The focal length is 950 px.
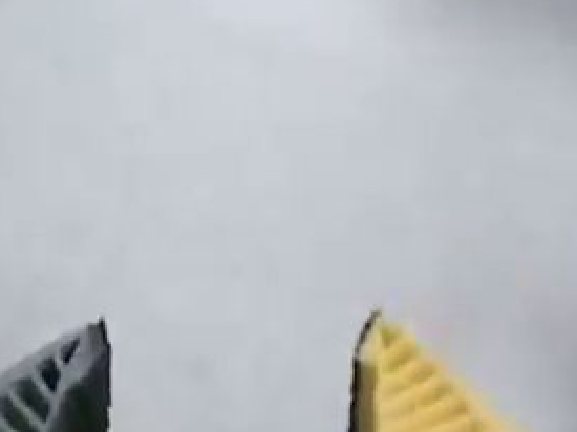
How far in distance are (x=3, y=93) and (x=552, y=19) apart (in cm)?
23.5

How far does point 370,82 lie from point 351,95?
1.2 centimetres

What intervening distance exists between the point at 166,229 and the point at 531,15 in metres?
0.202

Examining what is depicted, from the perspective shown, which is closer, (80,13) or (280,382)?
(280,382)

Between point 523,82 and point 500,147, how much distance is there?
4.2cm

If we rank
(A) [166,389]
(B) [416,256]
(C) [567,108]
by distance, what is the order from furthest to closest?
(C) [567,108] → (B) [416,256] → (A) [166,389]

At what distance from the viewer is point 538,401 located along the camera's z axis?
292 mm

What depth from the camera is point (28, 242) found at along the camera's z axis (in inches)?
11.43

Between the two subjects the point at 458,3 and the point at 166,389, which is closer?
the point at 166,389

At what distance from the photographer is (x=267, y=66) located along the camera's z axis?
0.364m

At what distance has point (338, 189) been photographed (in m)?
0.331

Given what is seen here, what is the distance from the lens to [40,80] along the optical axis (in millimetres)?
336

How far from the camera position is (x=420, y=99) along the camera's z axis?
0.369 meters

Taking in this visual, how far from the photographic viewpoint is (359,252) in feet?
1.031

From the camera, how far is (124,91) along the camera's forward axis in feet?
1.117

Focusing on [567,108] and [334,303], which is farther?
[567,108]

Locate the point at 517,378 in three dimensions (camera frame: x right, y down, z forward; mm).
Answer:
(67, 48, 296)

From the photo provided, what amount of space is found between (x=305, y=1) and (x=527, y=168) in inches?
4.48

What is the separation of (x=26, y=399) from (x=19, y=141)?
22.1 centimetres

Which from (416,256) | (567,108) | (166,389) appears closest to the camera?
(166,389)

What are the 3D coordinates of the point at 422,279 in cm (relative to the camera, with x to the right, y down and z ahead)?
(4.3, 2.0, 31.3)

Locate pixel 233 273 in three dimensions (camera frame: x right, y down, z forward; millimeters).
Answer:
(-17, 18, 299)

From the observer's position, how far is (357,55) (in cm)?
37.8
